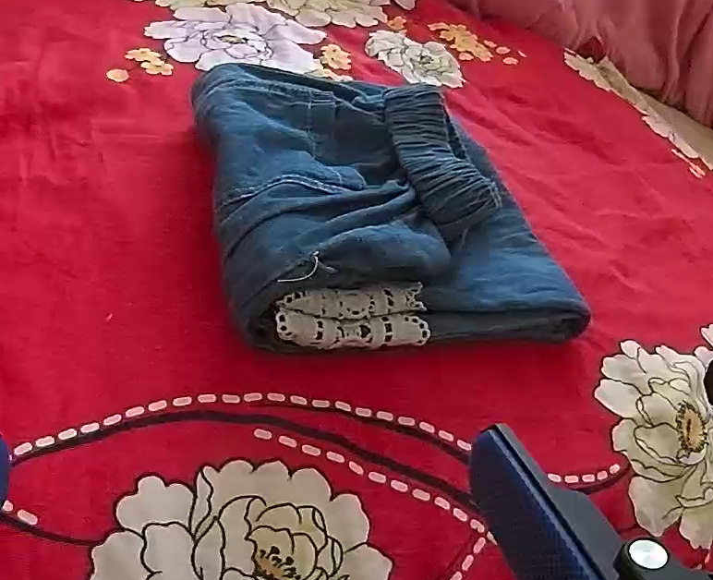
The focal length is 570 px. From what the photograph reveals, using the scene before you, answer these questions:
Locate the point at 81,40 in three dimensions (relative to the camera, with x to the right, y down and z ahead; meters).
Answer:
(-0.214, -0.206, 0.390)

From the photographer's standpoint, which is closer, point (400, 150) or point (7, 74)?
point (400, 150)

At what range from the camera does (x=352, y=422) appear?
0.214 meters

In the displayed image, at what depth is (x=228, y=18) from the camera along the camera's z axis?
482 millimetres

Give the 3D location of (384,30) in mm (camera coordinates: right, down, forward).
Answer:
(39, -269, 554)

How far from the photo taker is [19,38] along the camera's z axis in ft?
1.240

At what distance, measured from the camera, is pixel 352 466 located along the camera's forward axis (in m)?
0.201

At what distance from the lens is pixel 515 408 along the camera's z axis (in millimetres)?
244

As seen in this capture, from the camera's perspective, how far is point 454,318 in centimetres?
24.9

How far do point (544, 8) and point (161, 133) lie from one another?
0.595 metres

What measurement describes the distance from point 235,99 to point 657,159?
1.490 ft

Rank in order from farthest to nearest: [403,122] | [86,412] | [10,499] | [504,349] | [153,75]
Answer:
[153,75] → [403,122] → [504,349] → [86,412] → [10,499]

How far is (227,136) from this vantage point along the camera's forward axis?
0.255 meters

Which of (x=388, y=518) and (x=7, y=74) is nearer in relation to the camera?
(x=388, y=518)

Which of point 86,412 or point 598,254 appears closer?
point 86,412

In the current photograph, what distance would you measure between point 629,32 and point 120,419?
2.772 ft

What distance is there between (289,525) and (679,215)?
436mm

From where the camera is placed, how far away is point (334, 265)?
8.27 inches

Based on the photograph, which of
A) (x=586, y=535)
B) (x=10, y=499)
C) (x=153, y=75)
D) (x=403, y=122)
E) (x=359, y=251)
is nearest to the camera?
(x=586, y=535)

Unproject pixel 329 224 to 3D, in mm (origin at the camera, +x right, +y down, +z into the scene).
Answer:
(-10, -25, 217)

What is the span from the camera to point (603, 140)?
0.521 m

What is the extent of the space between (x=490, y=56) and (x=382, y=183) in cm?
40.5

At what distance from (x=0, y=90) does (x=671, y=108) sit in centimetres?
88.3
